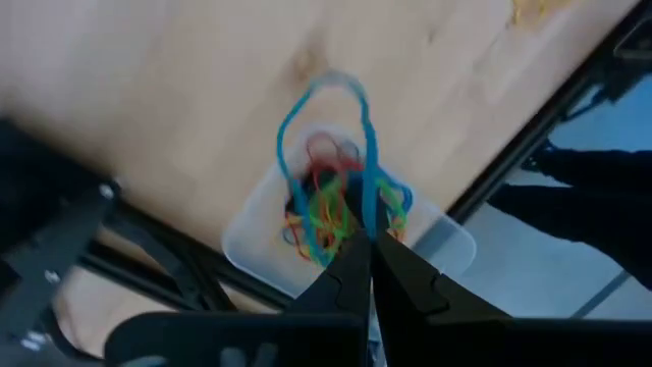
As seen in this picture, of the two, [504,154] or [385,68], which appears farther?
[504,154]

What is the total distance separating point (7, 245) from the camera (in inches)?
9.06

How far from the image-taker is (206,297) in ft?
0.954

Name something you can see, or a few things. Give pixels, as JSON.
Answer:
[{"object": "clear plastic bin", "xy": [255, 240]}, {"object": "blue rubber band", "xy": [305, 112]}]

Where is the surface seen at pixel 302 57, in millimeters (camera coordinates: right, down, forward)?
(-24, -115, 292)

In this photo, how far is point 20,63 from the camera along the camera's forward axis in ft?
0.860

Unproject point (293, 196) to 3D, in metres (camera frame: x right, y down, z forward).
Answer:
(-0.036, 0.009, 0.338)

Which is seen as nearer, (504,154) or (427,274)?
(427,274)

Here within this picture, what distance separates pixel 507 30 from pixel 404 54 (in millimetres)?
103

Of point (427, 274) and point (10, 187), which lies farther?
point (10, 187)

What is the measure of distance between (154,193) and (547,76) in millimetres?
411

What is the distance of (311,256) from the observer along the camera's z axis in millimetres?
359

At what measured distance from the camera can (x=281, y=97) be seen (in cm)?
30.2

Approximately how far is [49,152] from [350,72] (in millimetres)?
267

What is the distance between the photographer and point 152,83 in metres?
0.281

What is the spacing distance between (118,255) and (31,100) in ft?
0.503

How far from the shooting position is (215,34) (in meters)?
0.275

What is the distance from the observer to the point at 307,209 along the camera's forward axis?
335 millimetres
